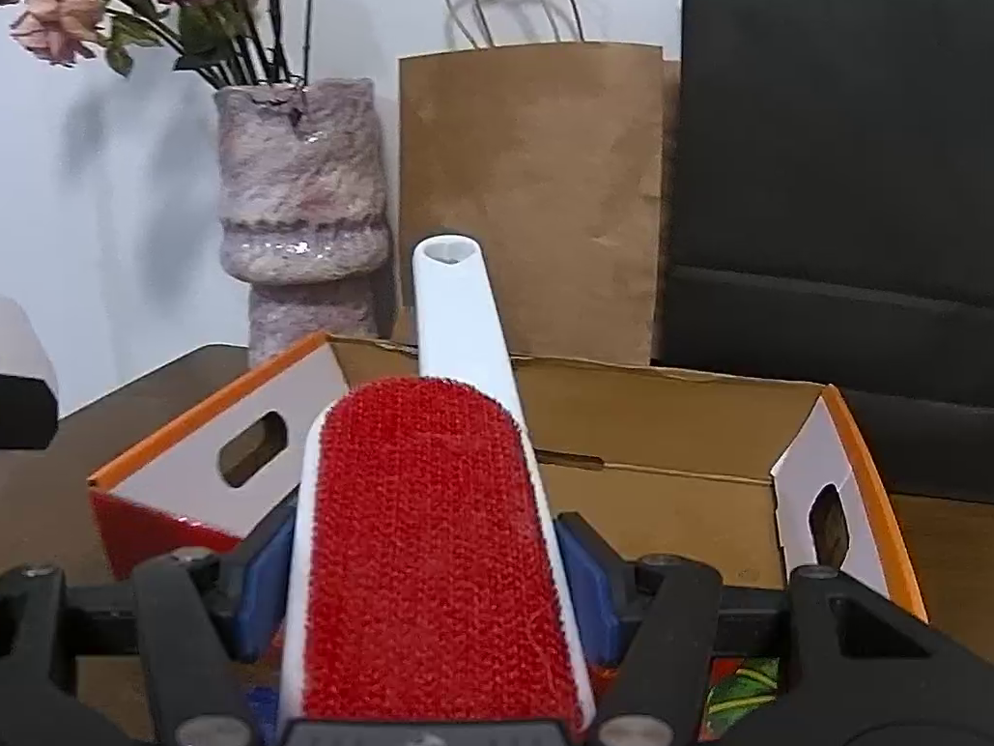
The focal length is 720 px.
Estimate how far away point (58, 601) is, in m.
0.077
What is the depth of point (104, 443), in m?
0.485
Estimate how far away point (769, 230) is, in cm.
38.9
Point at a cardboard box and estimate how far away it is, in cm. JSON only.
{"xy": [755, 478], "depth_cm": 41.1}
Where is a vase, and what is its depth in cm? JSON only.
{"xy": [299, 156], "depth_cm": 48.8}
